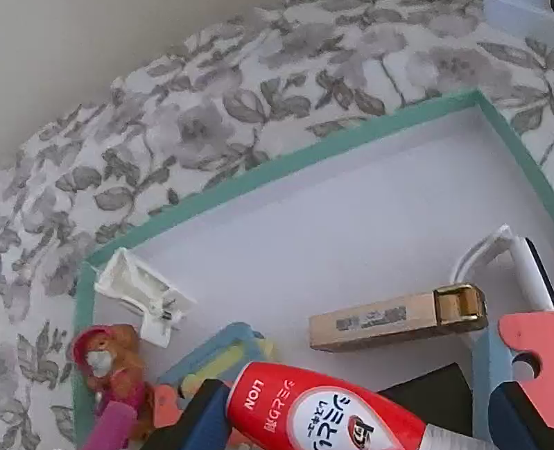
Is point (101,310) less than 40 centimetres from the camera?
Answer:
Yes
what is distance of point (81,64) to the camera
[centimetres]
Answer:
52.4 centimetres
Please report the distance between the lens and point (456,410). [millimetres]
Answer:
142 millimetres
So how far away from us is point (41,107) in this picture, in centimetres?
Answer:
56.6 centimetres
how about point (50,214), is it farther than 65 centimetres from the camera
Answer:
No
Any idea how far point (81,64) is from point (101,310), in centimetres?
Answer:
40.0 centimetres
